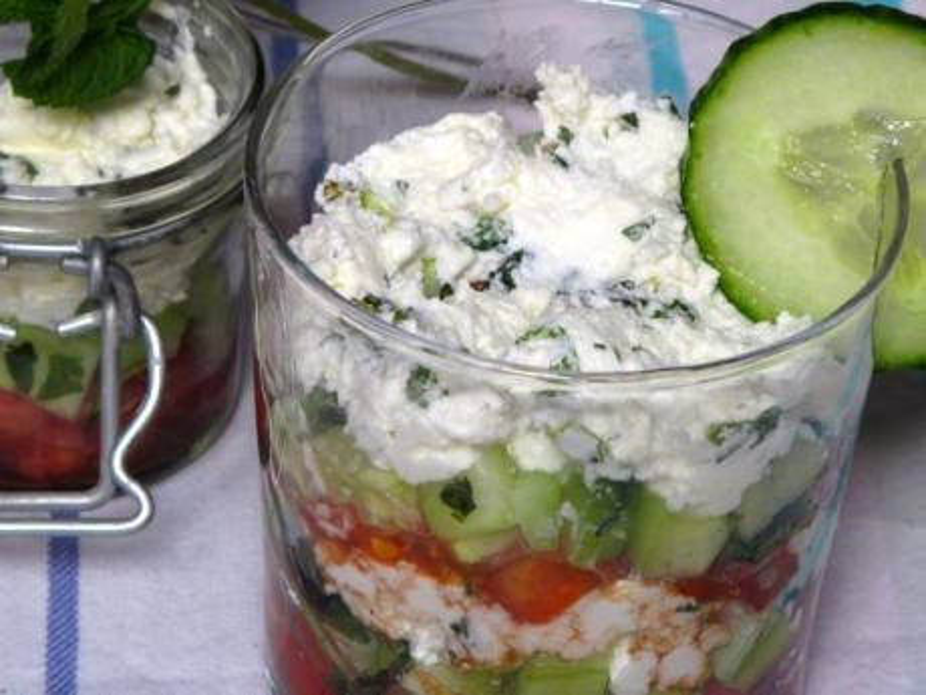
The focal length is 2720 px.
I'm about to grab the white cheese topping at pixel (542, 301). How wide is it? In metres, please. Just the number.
0.066
